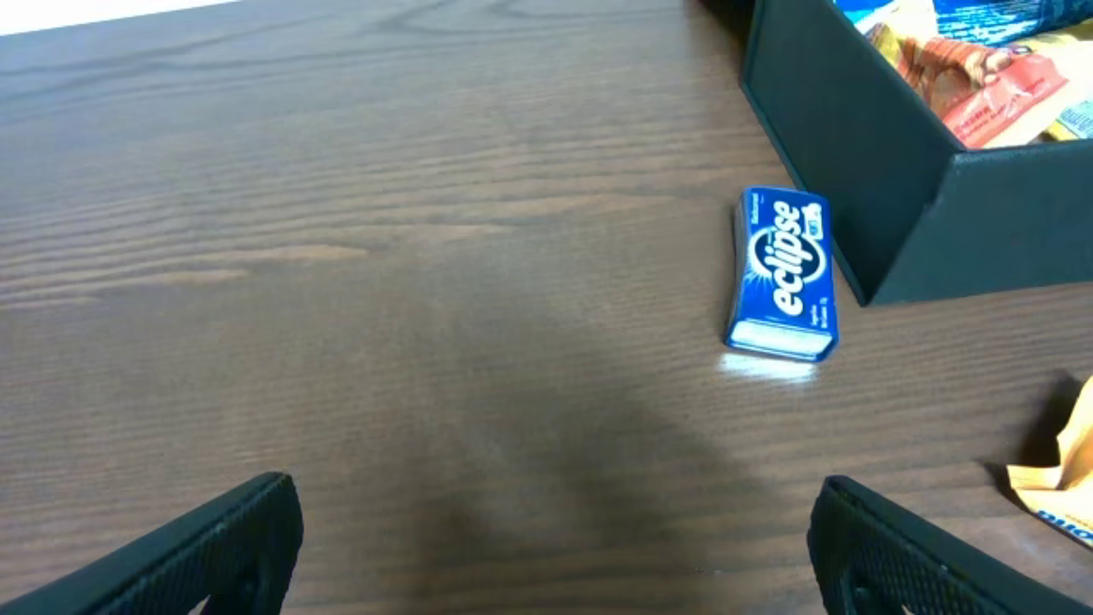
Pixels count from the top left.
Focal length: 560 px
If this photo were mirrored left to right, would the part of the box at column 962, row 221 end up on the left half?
yes
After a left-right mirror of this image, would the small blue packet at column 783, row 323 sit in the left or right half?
left
